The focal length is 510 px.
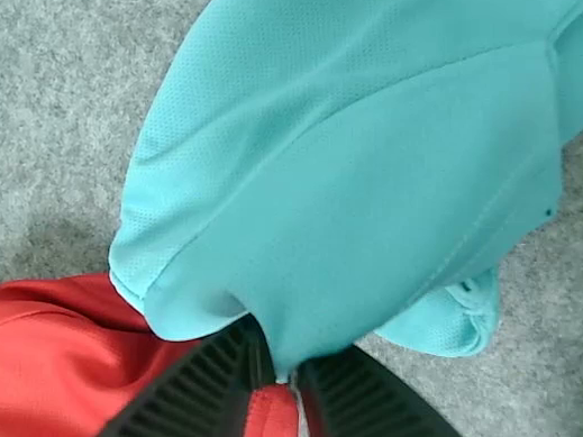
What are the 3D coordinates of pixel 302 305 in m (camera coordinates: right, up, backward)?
(0.003, -0.021, -0.125)

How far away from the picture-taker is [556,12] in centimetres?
14.1

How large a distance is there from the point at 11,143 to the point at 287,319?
170 millimetres

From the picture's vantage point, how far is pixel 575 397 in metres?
0.189

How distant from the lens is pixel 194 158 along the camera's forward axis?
0.154 metres

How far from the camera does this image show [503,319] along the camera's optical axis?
0.190 meters

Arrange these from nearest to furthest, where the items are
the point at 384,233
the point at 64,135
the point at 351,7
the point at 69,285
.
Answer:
the point at 384,233 → the point at 351,7 → the point at 69,285 → the point at 64,135

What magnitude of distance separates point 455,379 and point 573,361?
44mm

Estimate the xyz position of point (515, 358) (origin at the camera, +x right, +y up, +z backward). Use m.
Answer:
(0.087, -0.054, -0.193)

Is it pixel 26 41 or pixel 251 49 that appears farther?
pixel 26 41

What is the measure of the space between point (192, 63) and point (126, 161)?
76 mm

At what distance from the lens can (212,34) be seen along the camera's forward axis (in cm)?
15.5

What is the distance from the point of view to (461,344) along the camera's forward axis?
0.164 meters

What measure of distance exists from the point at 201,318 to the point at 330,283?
0.040 metres

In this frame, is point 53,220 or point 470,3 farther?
point 53,220

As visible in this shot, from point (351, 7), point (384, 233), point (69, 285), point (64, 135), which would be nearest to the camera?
point (384, 233)

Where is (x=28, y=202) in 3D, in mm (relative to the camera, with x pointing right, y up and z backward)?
(-117, 7, -232)

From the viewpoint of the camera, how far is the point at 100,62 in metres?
0.212

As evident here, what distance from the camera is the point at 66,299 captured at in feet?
0.639

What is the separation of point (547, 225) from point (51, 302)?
0.609 feet

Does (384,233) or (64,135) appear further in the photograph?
(64,135)

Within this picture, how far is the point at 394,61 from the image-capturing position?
5.68 inches

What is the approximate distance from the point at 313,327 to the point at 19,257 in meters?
0.175
